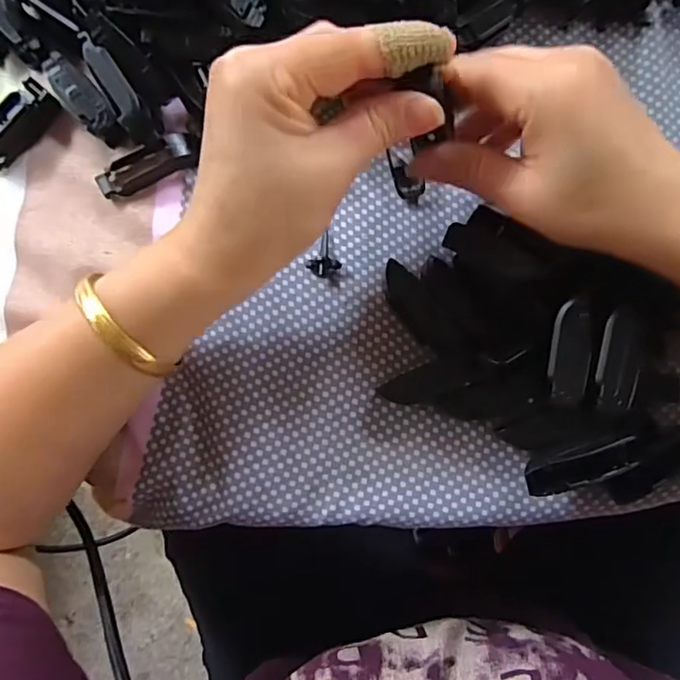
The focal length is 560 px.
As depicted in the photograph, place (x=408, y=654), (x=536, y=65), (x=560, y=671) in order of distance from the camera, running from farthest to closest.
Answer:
(x=408, y=654) → (x=560, y=671) → (x=536, y=65)

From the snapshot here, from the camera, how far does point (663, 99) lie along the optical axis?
0.299 m

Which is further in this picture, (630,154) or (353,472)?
(353,472)

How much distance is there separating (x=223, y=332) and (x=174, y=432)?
5.6 cm

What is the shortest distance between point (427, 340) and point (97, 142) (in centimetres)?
20.5

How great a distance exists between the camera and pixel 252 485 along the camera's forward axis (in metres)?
0.282

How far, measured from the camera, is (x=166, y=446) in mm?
286

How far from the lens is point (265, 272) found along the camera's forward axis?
0.222 metres

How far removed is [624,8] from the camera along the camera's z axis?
0.304 meters

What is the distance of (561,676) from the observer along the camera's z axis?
0.268 meters

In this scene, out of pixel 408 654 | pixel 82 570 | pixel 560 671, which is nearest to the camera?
pixel 560 671

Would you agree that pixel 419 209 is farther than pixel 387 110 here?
Yes

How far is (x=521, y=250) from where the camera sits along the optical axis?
0.270 meters

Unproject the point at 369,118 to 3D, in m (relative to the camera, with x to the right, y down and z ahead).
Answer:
(0.011, -0.082, 0.208)

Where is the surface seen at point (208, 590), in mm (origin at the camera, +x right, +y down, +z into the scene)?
(-98, 188, 425)

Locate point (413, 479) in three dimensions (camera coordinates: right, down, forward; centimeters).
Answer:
(3.7, 7.1, 28.1)

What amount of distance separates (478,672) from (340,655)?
0.073 metres

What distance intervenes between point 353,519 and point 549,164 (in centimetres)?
18.8

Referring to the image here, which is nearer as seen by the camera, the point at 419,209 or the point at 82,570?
the point at 419,209

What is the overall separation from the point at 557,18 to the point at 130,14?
0.733ft

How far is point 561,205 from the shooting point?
0.210 metres

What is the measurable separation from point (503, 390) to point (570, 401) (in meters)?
0.036

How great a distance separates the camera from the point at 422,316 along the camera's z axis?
288 millimetres
